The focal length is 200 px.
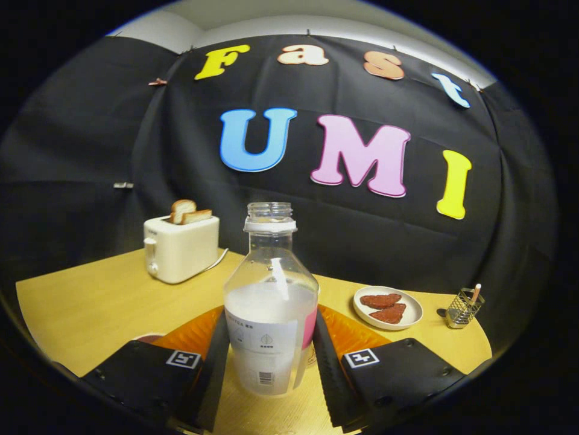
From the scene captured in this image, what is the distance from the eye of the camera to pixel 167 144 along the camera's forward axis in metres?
0.816

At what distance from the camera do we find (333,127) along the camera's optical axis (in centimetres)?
64.5

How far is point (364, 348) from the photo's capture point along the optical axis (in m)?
0.075

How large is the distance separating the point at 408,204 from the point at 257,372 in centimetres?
71.4

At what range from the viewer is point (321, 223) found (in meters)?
0.699

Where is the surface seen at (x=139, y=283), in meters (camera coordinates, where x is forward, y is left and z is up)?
(0.366, 0.378, -0.188)

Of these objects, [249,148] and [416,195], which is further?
[249,148]

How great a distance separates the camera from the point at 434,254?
0.610 m

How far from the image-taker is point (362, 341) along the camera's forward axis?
82mm

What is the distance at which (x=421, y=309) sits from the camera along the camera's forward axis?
354mm

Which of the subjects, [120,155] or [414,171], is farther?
[120,155]

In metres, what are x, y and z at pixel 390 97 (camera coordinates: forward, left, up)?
(0.574, -0.420, 0.558)

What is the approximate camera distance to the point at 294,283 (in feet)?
0.342

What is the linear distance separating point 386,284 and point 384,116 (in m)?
0.741

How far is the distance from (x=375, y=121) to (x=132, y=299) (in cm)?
96.6

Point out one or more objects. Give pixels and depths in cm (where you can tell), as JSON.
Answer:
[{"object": "white toaster", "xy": [181, 248], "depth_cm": 42.0}, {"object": "wooden table", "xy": [88, 308]}, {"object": "small wire holder", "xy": [462, 308]}, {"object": "white plate", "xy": [388, 307], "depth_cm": 40.3}]

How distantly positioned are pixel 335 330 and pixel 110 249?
120.9 centimetres

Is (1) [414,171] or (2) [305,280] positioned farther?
(1) [414,171]
